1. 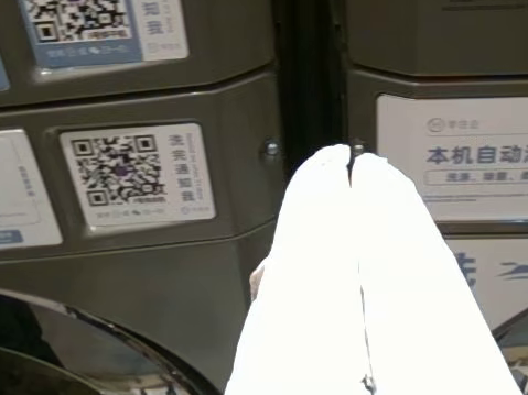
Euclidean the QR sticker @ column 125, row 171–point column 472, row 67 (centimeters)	26
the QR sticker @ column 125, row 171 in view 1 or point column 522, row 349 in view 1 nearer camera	QR sticker @ column 125, row 171 in view 1
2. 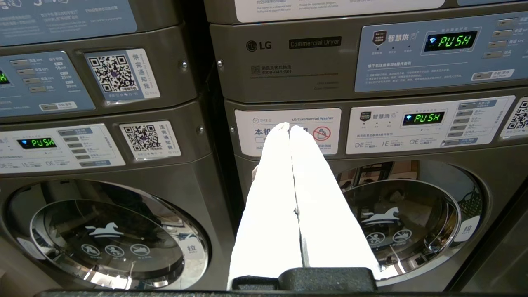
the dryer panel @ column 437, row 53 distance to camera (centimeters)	42
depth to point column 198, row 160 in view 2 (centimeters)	60
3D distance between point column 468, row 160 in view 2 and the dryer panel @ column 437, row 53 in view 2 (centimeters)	28
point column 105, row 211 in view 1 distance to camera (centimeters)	57
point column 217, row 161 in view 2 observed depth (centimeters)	65
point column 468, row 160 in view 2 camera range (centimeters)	56
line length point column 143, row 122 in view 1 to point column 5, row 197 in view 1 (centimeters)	13
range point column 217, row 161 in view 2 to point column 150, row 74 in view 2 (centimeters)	25
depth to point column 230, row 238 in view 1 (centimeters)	59
